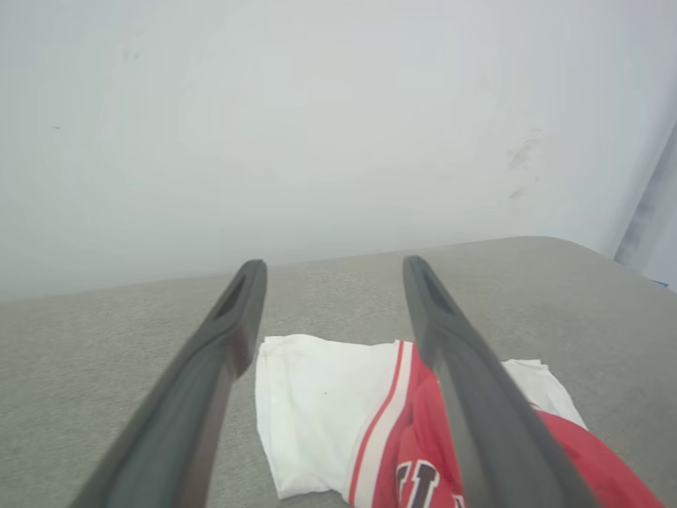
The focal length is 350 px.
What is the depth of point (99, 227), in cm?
51.5
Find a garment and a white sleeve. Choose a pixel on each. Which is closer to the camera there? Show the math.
Garment: pixel (351, 418), depth ≈ 24.1 cm
White sleeve: pixel (323, 378), depth ≈ 27.9 cm
Comparison: 24.1 < 27.9
Answer: garment
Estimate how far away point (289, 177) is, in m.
0.591
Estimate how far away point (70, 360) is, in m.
0.286
